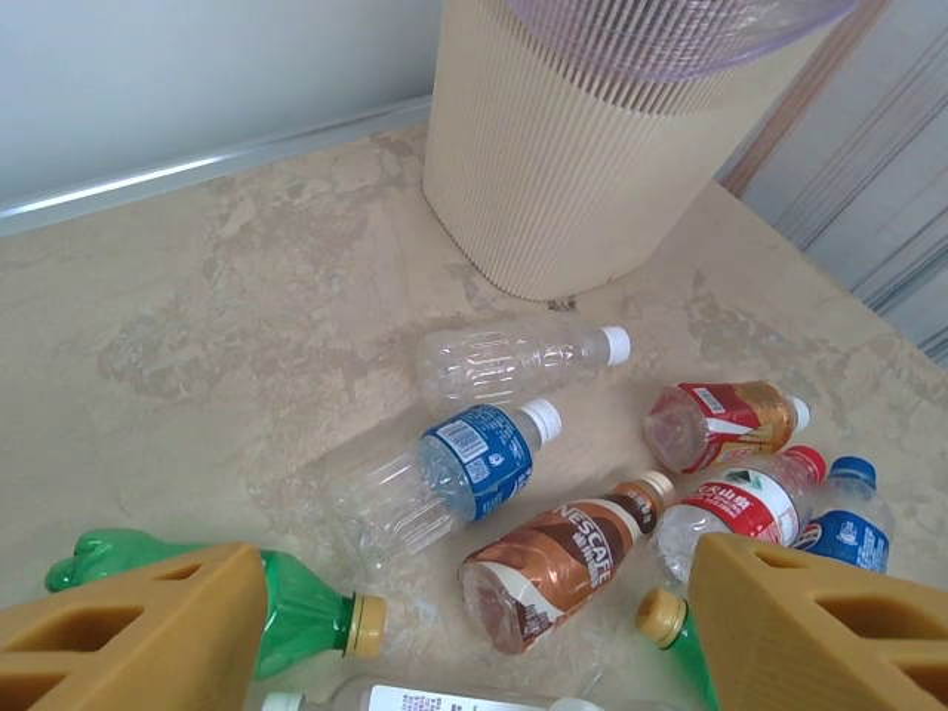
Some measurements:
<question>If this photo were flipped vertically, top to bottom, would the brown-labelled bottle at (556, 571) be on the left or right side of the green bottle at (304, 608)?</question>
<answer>right</answer>
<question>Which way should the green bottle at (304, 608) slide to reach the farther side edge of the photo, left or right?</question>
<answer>right</answer>
